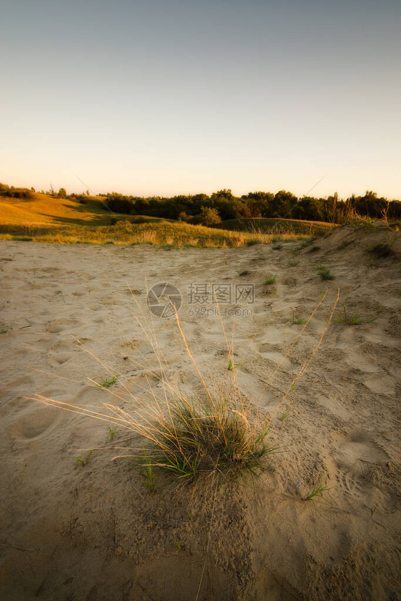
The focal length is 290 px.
### How much is the distance from the footprint in sand at (361,449) to the small grass clump at (206,441)?
46.2 cm

### How far away from the viewer does the small grass clump at (206,441) sit?
84.3 cm

